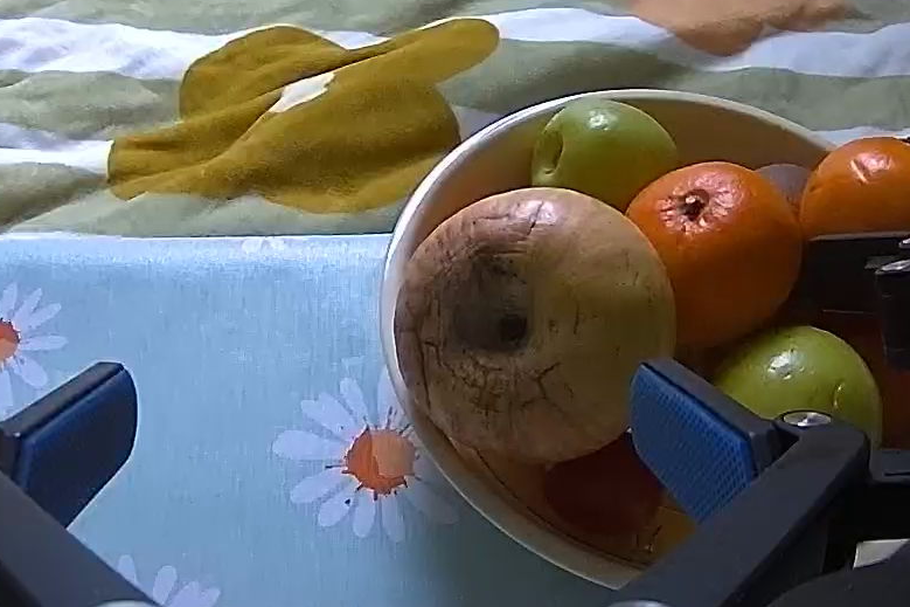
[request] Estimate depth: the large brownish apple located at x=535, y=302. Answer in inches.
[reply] 7.9in
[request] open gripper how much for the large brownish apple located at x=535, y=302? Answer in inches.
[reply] 2.8in
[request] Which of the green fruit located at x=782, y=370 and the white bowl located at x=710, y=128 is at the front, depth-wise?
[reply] the green fruit
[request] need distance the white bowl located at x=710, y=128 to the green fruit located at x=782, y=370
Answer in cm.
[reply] 12.9cm
